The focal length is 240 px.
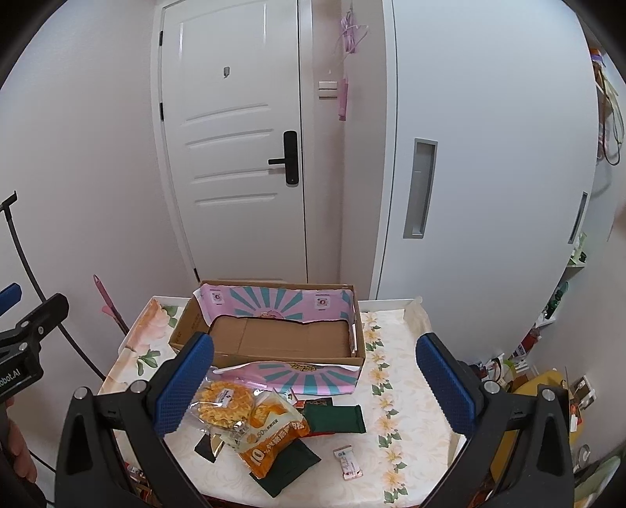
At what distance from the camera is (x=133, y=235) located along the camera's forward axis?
917mm

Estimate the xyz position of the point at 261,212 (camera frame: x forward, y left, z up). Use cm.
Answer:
(124.4, 27.9, 29.2)

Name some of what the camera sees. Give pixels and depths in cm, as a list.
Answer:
- snack packets [254, 418]: 28.6 cm
- cardboard box [281, 336]: 46.9 cm

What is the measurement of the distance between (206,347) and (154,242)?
1.302 metres

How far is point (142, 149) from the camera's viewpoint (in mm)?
883

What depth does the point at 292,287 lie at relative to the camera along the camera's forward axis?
451 mm

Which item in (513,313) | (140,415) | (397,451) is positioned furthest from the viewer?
(513,313)

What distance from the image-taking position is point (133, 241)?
921 millimetres

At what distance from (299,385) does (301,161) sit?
1.016 m

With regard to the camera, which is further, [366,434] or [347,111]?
[347,111]

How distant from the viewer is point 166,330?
47.4 cm

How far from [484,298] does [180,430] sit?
31.27 inches

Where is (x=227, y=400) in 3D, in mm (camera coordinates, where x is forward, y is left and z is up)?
(292, 123, -193)

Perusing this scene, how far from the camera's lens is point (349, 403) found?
34.8cm

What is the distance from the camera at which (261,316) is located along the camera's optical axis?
0.495 m

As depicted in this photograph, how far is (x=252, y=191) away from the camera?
1.181 m

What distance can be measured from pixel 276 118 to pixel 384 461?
1.248 m

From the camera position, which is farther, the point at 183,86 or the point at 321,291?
the point at 183,86
